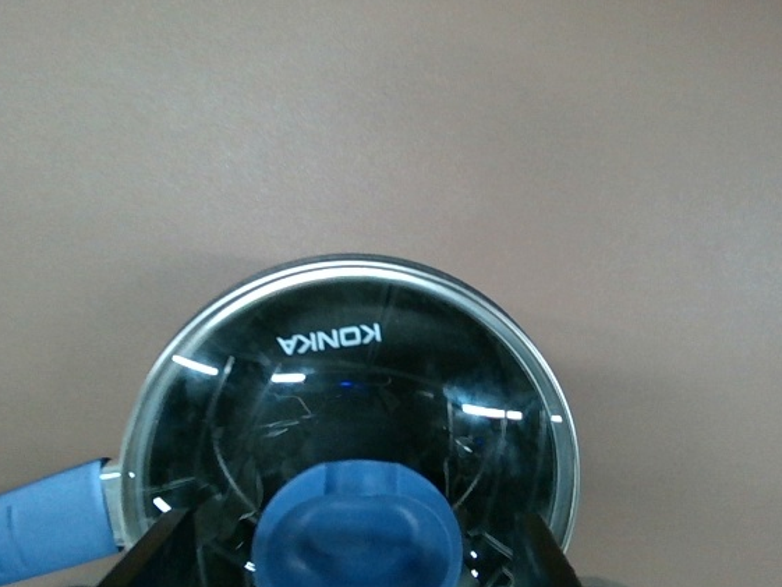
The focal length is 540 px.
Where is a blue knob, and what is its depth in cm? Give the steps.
Pixel: (360, 541)
Endpoints: (251, 553), (462, 553)
Apparent size = 462 − 251 = 211 px
Actual size ≈ 6.1 cm
Depth = focal length × actual size ÷ apparent size = 540 × 6.1 ÷ 211 = 15.6 cm
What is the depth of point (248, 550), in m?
0.188
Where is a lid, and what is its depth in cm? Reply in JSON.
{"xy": [360, 382], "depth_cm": 18.5}
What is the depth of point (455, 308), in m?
0.193
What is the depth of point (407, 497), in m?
0.157
